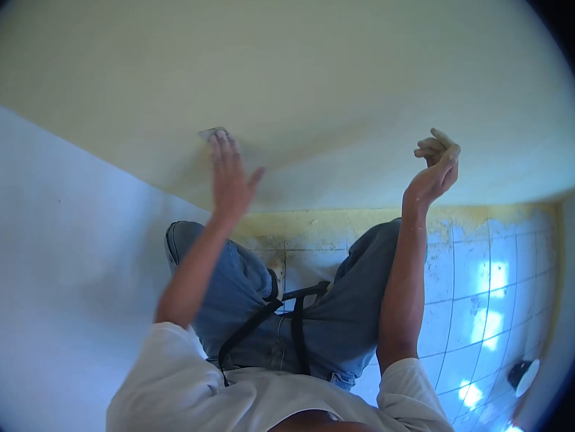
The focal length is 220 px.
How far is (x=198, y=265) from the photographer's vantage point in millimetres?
393

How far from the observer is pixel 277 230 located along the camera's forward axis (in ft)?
3.565

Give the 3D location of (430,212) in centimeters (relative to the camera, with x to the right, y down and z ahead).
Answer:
(74.2, -1.9, 96.4)

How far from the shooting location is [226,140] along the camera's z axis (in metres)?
0.430

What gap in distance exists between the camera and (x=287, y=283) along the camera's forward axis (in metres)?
1.056

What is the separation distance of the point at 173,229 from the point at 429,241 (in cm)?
109.1

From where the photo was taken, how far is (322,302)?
461mm

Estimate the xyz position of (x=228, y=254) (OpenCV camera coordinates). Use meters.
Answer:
(-0.152, 0.099, 0.548)

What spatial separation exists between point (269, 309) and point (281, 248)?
0.614 meters

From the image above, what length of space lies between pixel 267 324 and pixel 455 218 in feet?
3.517

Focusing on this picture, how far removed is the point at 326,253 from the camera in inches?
40.52

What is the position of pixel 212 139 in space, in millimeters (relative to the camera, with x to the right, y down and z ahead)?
(-157, -164, 429)

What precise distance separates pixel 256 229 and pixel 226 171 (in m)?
0.682

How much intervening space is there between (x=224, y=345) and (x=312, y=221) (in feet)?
2.469

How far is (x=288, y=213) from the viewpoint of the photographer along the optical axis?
3.632 ft

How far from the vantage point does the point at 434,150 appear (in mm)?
305

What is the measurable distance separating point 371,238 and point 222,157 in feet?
1.200

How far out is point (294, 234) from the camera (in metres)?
1.070
